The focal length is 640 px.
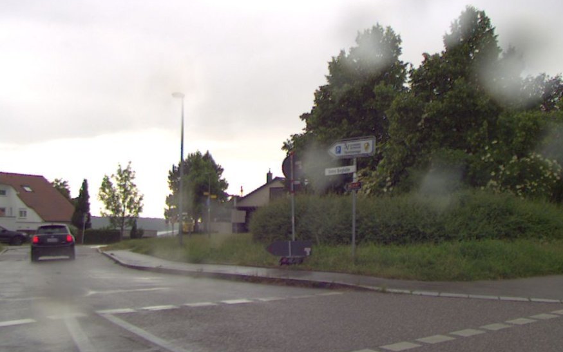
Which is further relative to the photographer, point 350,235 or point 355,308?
point 350,235

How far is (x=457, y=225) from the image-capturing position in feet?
58.9

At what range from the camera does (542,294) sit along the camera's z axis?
1143cm

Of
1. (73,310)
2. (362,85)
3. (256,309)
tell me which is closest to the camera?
(73,310)

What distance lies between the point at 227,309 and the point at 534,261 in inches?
349

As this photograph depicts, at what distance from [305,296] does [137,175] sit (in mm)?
64787

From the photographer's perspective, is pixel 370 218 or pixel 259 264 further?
pixel 370 218

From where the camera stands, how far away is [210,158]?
6280 cm

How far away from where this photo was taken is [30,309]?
814 centimetres

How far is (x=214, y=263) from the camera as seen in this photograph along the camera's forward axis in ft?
52.0

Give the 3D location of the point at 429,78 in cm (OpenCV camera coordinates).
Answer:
(609, -380, 2688)

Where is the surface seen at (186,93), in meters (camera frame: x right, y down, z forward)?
(-3.76, -3.09, 25.23)

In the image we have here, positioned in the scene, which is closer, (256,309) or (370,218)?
(256,309)

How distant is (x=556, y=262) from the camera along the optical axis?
1525 cm

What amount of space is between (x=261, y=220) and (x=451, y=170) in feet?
24.9

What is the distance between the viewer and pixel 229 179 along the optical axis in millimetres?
63041

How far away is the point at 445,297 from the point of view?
35.8 feet

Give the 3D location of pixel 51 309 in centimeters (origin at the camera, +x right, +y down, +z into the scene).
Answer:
(-303, 170, 821)

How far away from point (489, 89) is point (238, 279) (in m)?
16.9

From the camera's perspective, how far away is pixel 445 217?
18150 mm

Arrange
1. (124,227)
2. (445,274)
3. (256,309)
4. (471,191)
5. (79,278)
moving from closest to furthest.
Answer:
1. (256,309)
2. (79,278)
3. (445,274)
4. (471,191)
5. (124,227)

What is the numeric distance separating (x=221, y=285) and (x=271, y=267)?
2.76 m

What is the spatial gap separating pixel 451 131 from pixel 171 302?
61.7 ft
